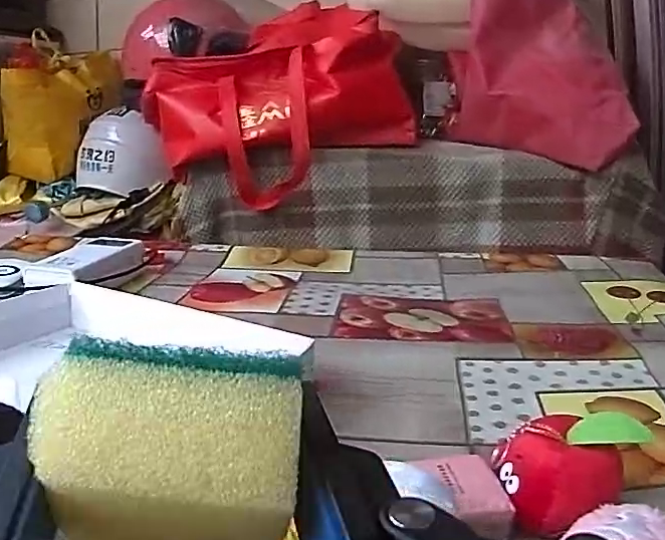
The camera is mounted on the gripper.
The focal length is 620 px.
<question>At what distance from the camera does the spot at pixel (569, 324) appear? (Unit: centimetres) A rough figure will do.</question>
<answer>55 cm, roughly.</answer>
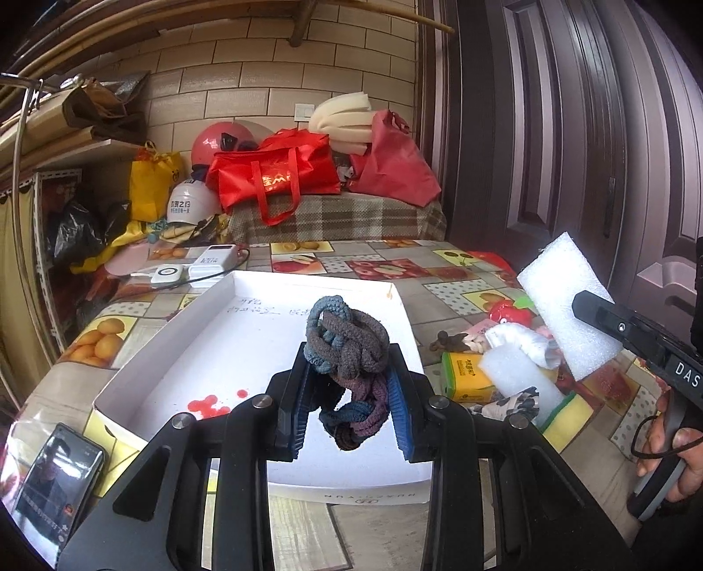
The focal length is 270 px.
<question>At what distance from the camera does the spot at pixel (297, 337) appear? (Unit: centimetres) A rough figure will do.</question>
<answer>31 cm, roughly.</answer>
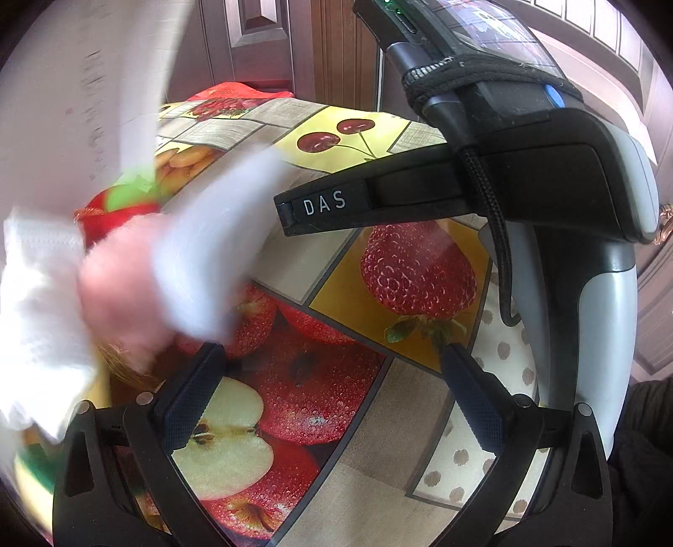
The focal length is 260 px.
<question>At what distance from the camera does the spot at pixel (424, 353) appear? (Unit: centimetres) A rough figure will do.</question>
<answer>11 cm, roughly.</answer>
